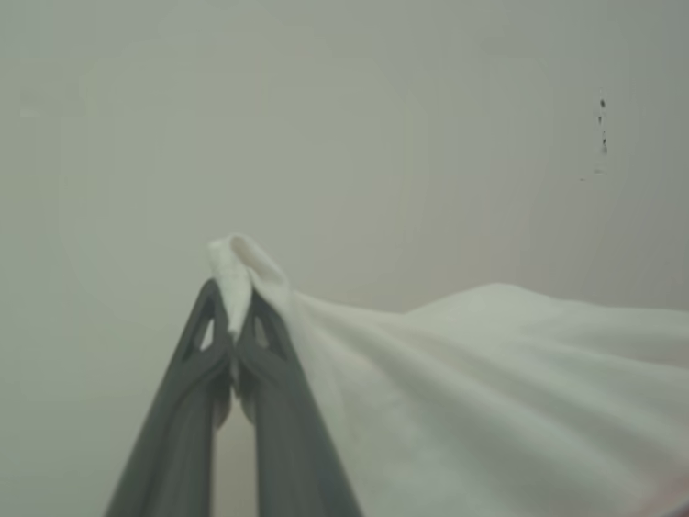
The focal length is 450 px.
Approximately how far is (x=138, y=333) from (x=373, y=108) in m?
0.24

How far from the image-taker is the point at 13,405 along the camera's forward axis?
0.30 meters

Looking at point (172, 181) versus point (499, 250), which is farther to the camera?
point (499, 250)

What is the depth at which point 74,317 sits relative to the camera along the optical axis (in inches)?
11.49

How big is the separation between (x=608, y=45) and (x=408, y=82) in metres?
0.18

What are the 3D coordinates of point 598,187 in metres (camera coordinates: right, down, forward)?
(0.198, -0.056, 0.397)

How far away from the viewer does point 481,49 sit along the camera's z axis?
389mm

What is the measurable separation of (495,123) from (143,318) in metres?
0.30

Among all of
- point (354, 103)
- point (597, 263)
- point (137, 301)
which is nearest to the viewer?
point (137, 301)

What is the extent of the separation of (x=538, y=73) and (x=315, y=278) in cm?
24.4

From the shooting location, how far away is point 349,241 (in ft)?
1.14

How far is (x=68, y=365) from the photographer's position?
303 mm

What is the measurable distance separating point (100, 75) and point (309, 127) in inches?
6.20

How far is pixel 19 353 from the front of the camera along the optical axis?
0.29 m

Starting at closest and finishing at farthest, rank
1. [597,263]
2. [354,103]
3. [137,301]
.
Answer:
[137,301] < [354,103] < [597,263]

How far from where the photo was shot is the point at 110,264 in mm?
292

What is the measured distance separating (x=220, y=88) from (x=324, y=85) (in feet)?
0.26

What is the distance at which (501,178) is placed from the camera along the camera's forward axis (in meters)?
0.37

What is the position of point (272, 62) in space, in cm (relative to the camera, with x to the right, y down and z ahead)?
(-5.3, -14.8, 33.4)

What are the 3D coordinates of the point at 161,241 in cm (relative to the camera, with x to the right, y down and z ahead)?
(-12.8, -1.3, 30.0)

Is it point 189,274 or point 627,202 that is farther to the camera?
point 627,202

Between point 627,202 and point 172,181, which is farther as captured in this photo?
point 627,202

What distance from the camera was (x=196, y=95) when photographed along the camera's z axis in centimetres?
31.4
